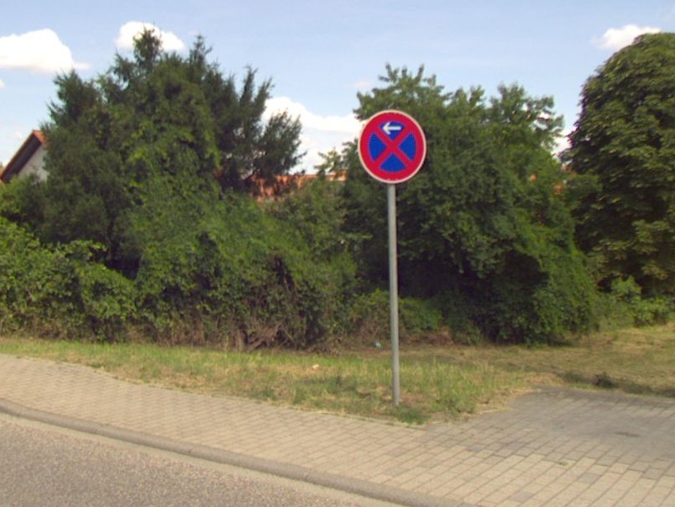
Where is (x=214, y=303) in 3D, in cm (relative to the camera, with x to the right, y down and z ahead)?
(-306, 120, 2059)

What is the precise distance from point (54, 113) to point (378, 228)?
11444 mm

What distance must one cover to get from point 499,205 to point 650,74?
46.4 ft

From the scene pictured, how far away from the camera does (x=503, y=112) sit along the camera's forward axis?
33.2 meters

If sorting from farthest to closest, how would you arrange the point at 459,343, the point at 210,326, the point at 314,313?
1. the point at 459,343
2. the point at 314,313
3. the point at 210,326

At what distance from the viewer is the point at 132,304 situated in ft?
62.2

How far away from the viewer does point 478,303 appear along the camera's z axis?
1119 inches

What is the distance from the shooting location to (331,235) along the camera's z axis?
24.1 meters

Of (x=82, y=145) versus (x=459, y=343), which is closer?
(x=82, y=145)

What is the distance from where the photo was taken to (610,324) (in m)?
34.7

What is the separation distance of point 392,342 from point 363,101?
1041cm

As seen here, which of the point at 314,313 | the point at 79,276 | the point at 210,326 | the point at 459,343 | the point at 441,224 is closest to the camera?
the point at 79,276

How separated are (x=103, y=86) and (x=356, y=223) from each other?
10.4 metres

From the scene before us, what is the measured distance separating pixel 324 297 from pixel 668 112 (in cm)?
2099

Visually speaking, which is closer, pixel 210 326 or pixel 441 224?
pixel 210 326

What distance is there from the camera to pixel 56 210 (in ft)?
65.0

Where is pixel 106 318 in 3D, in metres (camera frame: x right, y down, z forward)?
(-5.14, 1.41, 18.16)

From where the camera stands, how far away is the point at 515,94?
33061mm

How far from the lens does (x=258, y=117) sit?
24117 mm

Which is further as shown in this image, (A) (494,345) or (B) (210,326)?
(A) (494,345)

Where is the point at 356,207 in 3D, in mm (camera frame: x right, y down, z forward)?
(570, -1508, 28371)

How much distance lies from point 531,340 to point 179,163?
1320 centimetres

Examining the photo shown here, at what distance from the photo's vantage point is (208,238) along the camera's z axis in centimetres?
2022
